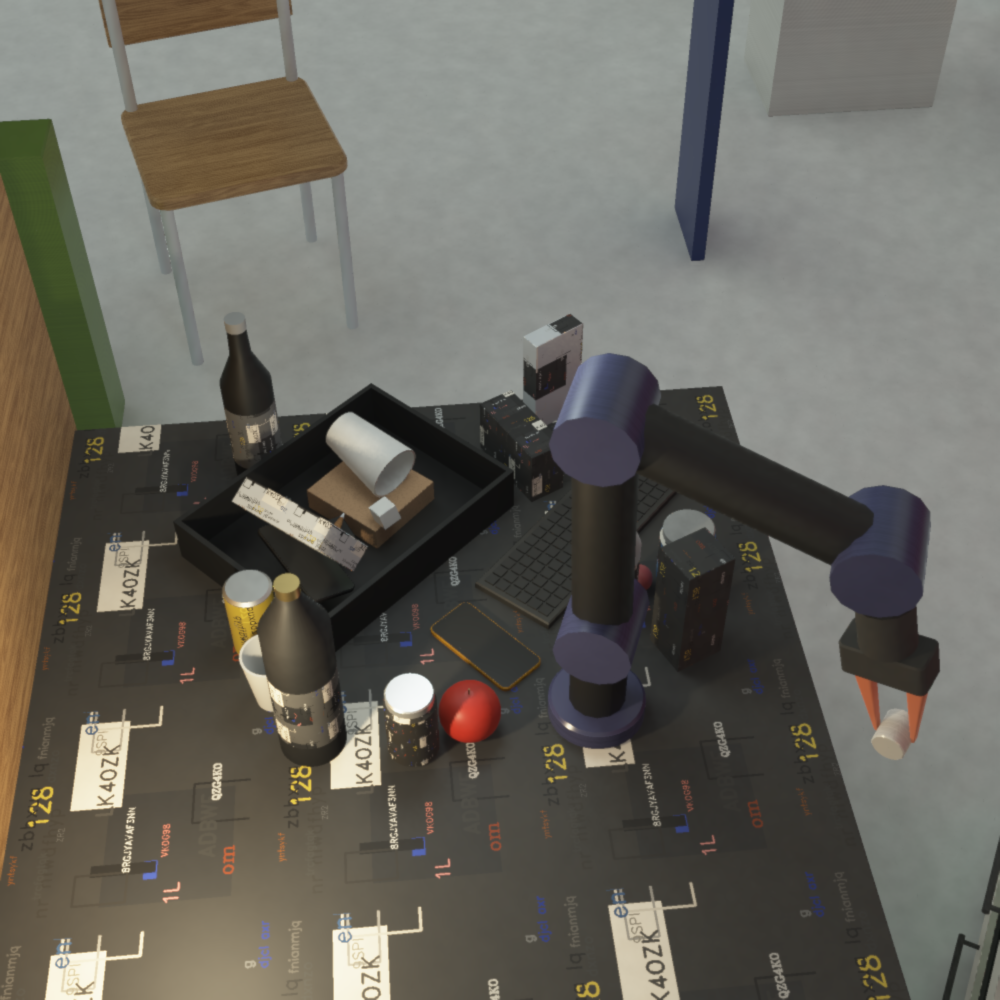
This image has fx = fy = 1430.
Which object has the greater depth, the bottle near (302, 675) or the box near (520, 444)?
The box.
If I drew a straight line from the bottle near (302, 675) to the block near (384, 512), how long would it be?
0.41m.
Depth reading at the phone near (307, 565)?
2.00m.
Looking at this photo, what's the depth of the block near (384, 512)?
2.06m.
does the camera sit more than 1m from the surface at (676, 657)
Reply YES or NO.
YES.
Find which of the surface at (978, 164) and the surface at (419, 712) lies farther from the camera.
The surface at (978, 164).
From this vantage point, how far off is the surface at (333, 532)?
1.92m.
